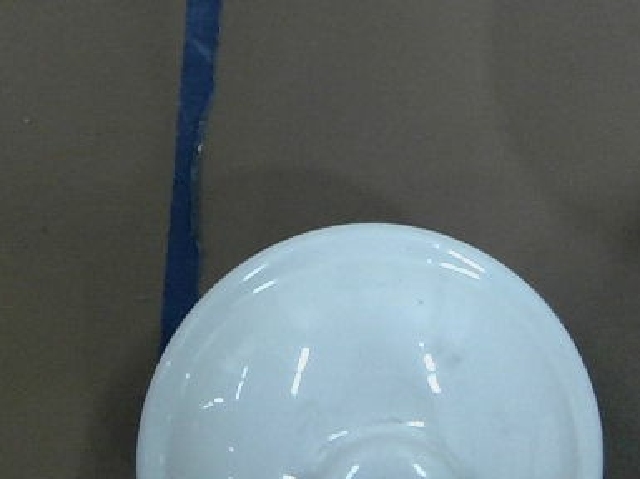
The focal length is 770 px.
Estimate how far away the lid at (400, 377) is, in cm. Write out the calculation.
Physical size ≈ 9.8 cm
Edge pixels: (153, 377), (589, 377)
Size in the image = 589 − 153 = 436 px
Depth = focal length × physical size / size in the image = 770 × 9.8 / 436 = 17.3 cm
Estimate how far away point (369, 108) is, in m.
0.215
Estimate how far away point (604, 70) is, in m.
0.223
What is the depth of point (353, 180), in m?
0.214
